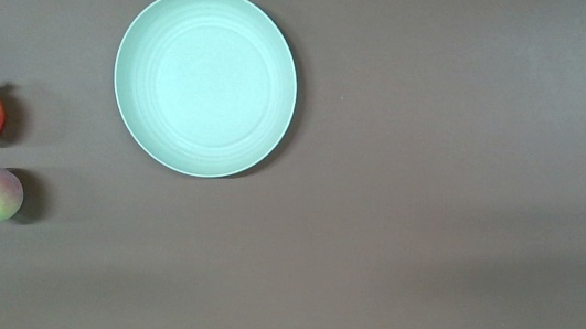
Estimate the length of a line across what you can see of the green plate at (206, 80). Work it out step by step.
Physical size ≈ 23.1 cm
Edge pixels: (114, 82), (297, 82)
Size in pixels = 297 - 114 = 183 px
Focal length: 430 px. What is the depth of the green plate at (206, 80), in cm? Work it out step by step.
Depth = focal length × physical size / size in pixels = 430 × 23.1 / 183 = 54.3 cm
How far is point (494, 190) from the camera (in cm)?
55.5
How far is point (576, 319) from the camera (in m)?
0.575
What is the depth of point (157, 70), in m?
0.541
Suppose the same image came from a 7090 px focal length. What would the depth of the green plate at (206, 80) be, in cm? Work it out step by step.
Depth = focal length × physical size / size in pixels = 7090 × 23.1 / 183 = 895.0 cm
